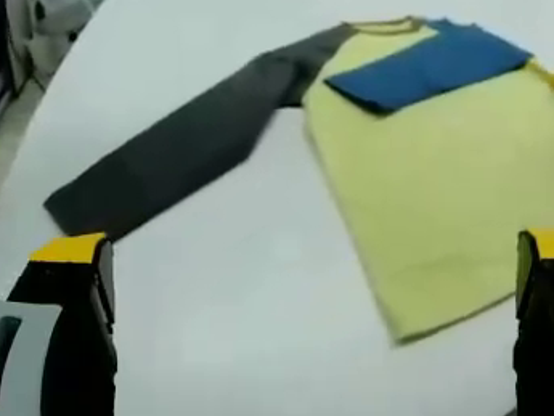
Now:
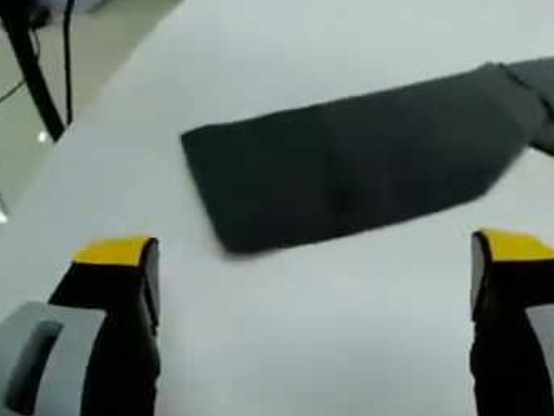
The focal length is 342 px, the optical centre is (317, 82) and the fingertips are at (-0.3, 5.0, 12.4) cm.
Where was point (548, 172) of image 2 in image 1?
[297, 123]
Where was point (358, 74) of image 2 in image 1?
[166, 104]
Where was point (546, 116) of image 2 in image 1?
[296, 77]
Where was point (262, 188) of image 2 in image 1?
[101, 210]
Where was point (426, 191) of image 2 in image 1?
[204, 171]
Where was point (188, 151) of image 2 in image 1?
[51, 212]
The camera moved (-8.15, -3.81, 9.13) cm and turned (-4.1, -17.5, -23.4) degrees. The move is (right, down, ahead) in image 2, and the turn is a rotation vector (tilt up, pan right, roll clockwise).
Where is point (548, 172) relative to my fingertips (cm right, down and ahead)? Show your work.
In image 1: (297, 123)
Lens distortion: too large to triangulate
Estimated depth ≈ 22.1 cm
Right of the camera ≈ 18.4 cm
Down from the camera ≈ 7.2 cm
Offset = (right, down, depth) - fingertips = (18.4, 7.2, 22.1) - (-0.3, 5.0, 12.4) = (18.7, 2.2, 9.7) cm
Between the fingers? no
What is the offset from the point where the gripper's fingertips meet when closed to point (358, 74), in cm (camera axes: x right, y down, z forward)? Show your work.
In image 1: (166, 104)
Lens distortion: too large to triangulate
Estimated depth ≈ 28.4 cm
Right of the camera = (x - centre x) · depth / focal length = (358 - 317) · 28.4 / 342 = 3.4 cm
Down from the camera = (y - centre y) · depth / focal length = (74 - 82) · 28.4 / 342 = -0.7 cm
Offset = (right, down, depth) - fingertips = (3.4, -0.7, 28.4) - (-0.3, 5.0, 12.4) = (3.7, -5.7, 16.0) cm
Between the fingers? no
